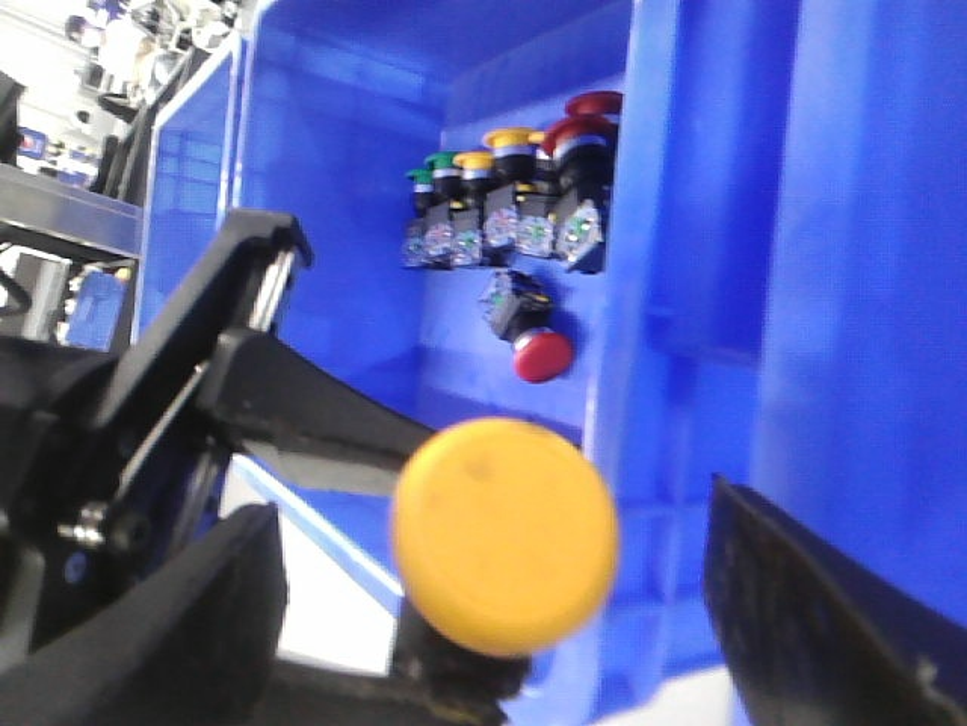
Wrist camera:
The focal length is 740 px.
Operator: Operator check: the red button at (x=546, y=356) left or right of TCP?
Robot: right
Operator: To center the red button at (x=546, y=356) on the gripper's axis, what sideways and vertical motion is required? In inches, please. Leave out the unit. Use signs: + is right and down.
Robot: 1.4, 3.6
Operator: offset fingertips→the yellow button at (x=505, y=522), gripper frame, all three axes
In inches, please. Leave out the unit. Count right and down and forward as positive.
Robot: 0.0, -0.1, 0.2
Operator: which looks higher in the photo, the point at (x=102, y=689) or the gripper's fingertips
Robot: the gripper's fingertips
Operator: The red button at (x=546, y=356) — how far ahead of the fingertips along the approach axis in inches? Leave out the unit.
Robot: 12.5
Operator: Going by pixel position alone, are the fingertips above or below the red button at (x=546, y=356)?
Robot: below
